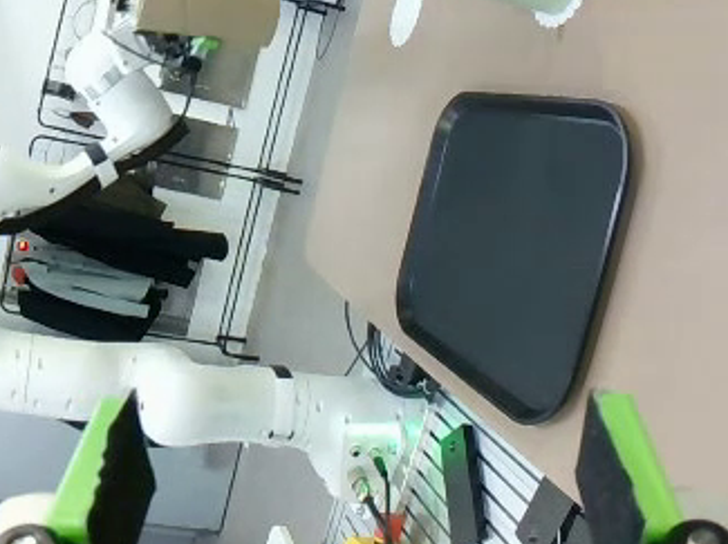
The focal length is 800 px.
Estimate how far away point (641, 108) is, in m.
0.572
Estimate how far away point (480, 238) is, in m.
0.758
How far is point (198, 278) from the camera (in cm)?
471.6
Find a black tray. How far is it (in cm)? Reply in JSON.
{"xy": [502, 283], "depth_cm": 70.3}
